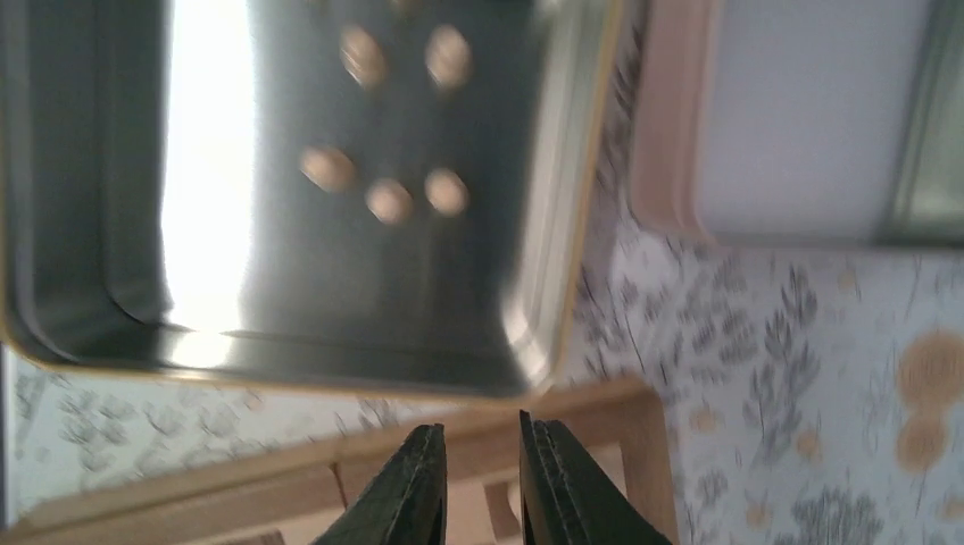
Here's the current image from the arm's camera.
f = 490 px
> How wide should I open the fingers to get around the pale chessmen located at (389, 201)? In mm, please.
approximately 19 mm
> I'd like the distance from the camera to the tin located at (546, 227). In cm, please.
approximately 21.5 cm
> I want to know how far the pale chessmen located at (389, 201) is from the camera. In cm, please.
approximately 20.1 cm
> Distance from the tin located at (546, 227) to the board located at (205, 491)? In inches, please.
approximately 7.2 in
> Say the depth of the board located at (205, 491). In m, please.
approximately 0.204 m
